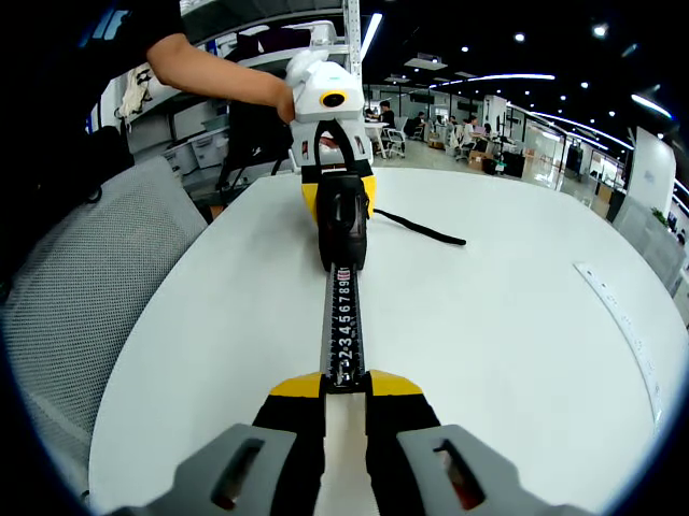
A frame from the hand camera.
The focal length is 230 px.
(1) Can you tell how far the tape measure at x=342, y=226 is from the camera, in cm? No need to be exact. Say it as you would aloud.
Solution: nineteen centimetres
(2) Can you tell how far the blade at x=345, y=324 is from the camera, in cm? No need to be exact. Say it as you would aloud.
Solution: fifteen centimetres
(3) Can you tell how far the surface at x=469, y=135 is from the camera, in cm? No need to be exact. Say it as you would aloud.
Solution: three hundred sixty-four centimetres
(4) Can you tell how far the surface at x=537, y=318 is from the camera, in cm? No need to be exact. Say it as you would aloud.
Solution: sixteen centimetres
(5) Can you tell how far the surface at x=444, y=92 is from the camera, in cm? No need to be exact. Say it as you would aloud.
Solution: four hundred twenty-five centimetres
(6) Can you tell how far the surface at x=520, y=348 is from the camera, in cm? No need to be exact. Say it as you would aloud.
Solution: fourteen centimetres
